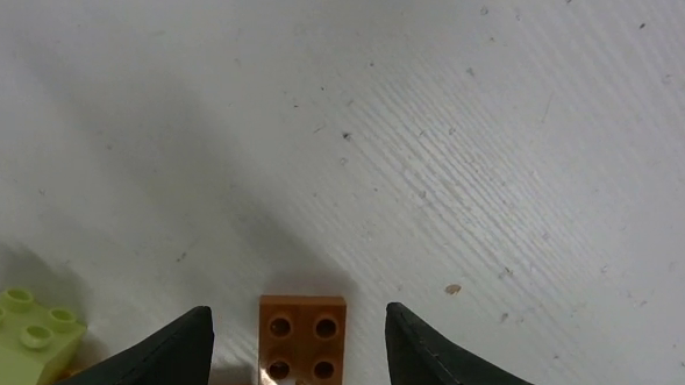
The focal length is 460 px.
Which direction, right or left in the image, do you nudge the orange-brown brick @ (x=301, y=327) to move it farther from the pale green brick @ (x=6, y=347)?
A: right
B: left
A
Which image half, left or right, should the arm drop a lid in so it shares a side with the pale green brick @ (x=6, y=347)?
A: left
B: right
A
